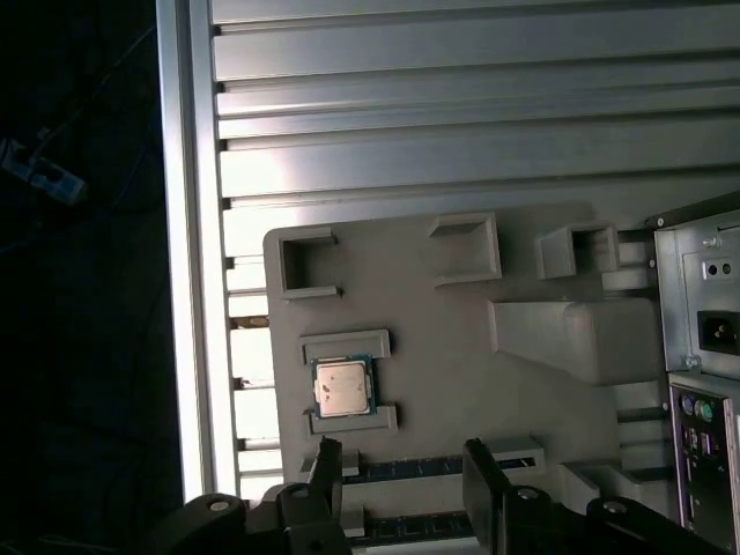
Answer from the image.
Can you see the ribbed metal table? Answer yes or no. yes
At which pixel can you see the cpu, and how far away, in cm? [342, 385], 28.0cm
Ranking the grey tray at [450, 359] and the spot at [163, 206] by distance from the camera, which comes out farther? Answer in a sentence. Out of the grey tray at [450, 359] and the spot at [163, 206], the one further from the camera is the spot at [163, 206].
